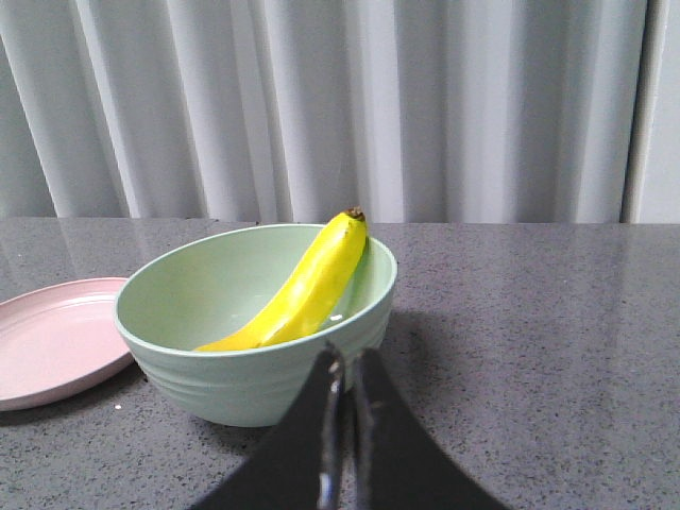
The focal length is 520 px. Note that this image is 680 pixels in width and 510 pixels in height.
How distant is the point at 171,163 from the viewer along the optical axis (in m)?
0.795

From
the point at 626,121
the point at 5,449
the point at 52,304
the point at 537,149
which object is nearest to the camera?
the point at 5,449

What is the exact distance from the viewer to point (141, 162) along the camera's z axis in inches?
31.70

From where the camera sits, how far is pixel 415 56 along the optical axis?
0.633 meters

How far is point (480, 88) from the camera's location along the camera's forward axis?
63.3cm

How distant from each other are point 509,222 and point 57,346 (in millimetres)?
536

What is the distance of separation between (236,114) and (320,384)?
686 millimetres

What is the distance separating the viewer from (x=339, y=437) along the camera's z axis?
92 millimetres

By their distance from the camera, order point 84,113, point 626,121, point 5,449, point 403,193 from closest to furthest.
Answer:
point 5,449 → point 626,121 → point 403,193 → point 84,113

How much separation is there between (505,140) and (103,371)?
50.4cm

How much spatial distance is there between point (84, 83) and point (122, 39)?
101 mm

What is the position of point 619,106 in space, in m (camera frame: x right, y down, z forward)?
(0.308, -0.153, 0.586)

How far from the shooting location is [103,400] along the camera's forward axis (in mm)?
408

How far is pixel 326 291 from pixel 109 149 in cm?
57.0

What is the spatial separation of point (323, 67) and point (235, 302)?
0.359 m

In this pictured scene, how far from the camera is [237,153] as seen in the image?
75.7 centimetres

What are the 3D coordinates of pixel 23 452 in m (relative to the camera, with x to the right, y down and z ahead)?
(-0.222, 0.145, 0.364)

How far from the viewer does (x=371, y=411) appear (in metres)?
0.086

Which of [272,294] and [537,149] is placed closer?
[272,294]

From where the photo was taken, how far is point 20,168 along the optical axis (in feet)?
2.881

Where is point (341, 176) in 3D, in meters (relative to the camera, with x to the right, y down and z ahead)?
(-0.004, -0.094, 0.732)

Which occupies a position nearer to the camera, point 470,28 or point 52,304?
point 52,304

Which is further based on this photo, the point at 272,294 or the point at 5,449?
the point at 272,294
